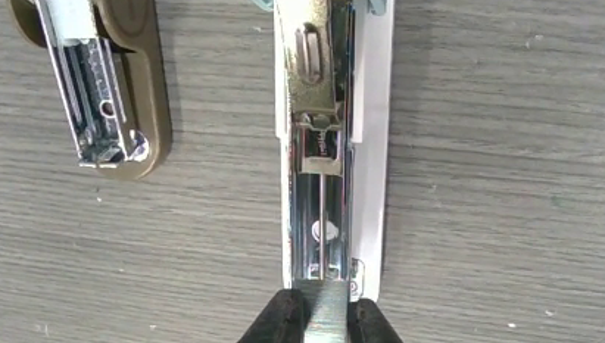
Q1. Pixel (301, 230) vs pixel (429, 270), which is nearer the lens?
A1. Of pixel (301, 230) and pixel (429, 270), the shallower in depth is pixel (301, 230).

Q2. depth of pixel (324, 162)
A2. In this image, the depth of pixel (324, 162) is roughly 15.4 centimetres.

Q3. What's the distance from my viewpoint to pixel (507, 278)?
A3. As far as I can tell, pixel (507, 278) is 18.7 centimetres from the camera.

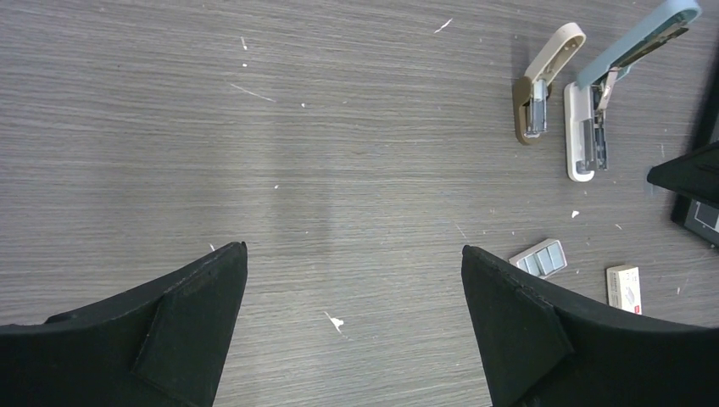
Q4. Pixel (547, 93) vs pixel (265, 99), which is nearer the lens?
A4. Of pixel (547, 93) and pixel (265, 99), the shallower in depth is pixel (265, 99).

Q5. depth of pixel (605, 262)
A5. In this image, the depth of pixel (605, 262) is roughly 40.5 centimetres.

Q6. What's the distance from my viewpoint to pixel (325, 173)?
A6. As far as I can tell, pixel (325, 173) is 31.4 centimetres from the camera.

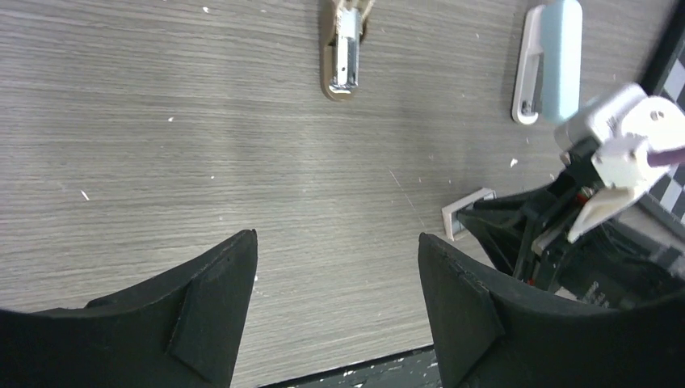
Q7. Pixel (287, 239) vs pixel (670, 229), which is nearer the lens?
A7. Of pixel (287, 239) and pixel (670, 229), the shallower in depth is pixel (287, 239).

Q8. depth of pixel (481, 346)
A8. In this image, the depth of pixel (481, 346) is roughly 8.3 centimetres.

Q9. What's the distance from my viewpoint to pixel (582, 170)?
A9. As far as I can tell, pixel (582, 170) is 17.8 centimetres from the camera.

